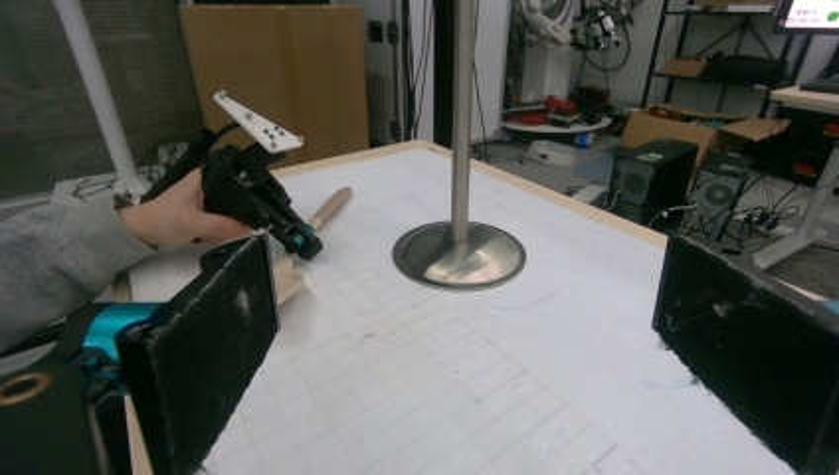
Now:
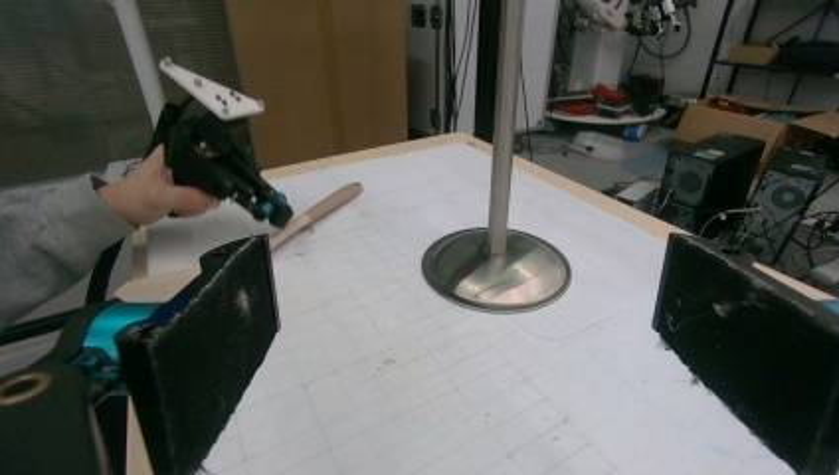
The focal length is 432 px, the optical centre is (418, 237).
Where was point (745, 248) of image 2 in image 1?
hidden
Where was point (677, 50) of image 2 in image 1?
[619, 63]
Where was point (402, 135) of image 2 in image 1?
[364, 145]
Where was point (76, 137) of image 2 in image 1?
[18, 156]
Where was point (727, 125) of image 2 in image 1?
[665, 131]
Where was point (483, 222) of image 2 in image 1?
[447, 216]
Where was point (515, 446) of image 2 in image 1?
[482, 394]
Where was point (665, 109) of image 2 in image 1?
[611, 118]
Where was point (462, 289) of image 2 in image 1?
[430, 273]
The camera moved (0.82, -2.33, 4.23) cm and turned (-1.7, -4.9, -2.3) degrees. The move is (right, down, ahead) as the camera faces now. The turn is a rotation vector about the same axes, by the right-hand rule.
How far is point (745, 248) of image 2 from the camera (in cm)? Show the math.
Match in image 1: hidden, so can't triangulate
Estimated depth ≈ 153.1 cm
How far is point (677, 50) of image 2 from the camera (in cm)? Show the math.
Match in image 1: (619, 63)
Lens distortion: small
Corrected for the turn = (619, 63) rotated by (1.7, 4.9, 2.3) degrees = (677, 49)
Disparity in y = 49 − 50 = -1 px, too small to triangulate
Estimated depth ≈ 329.7 cm
